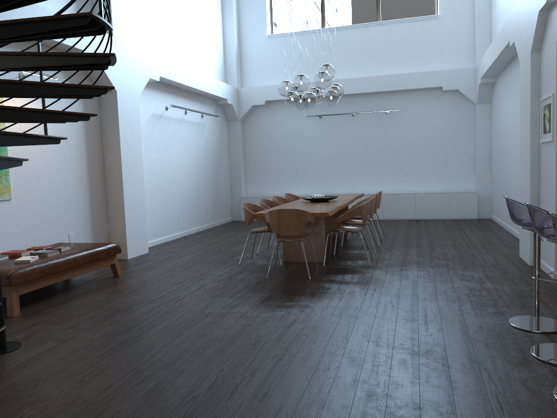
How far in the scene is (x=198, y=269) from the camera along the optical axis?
643 centimetres

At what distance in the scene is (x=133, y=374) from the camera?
10.4ft

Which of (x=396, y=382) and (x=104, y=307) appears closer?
(x=396, y=382)

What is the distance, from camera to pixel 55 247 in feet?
18.6

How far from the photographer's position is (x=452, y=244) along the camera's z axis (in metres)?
7.65

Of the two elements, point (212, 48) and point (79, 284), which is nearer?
point (79, 284)

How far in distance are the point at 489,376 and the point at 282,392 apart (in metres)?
1.26

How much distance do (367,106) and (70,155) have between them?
285 inches

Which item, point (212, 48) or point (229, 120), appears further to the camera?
point (229, 120)

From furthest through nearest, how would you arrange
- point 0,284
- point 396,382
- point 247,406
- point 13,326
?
point 13,326 → point 0,284 → point 396,382 → point 247,406

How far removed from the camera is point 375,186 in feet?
38.4

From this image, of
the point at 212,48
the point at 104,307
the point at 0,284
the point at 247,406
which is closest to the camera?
the point at 247,406

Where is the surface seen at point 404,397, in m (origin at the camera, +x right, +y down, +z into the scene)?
(0.70, 1.05, 2.70)

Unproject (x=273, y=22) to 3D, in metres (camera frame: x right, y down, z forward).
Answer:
(-0.13, -4.79, 12.38)

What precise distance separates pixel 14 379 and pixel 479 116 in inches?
402

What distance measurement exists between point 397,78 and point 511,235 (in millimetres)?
4604

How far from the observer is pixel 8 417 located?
2.65m

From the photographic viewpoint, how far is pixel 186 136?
1004 centimetres

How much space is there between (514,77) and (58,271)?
24.7ft

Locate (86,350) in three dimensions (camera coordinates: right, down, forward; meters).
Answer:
(-1.43, 1.06, 3.61)

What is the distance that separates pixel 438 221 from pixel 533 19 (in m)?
5.65

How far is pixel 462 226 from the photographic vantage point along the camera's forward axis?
9.72m

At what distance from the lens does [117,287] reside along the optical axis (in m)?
5.59
